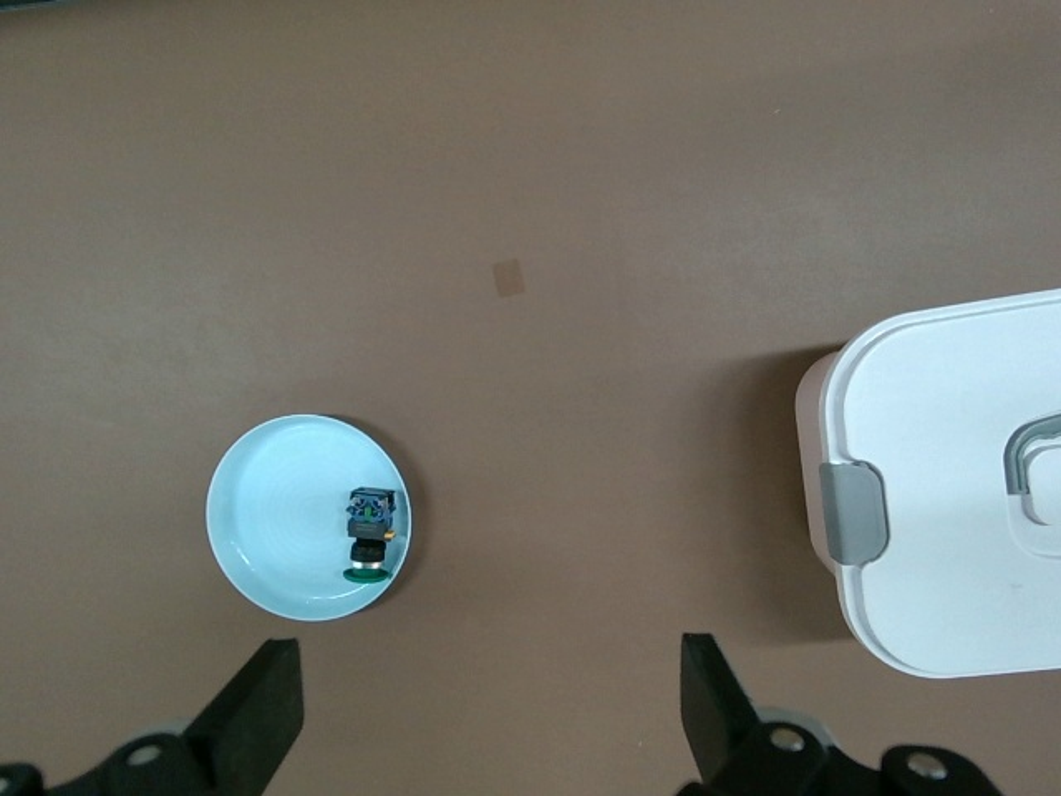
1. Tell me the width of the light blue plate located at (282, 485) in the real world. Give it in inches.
Approximately 7.2 in
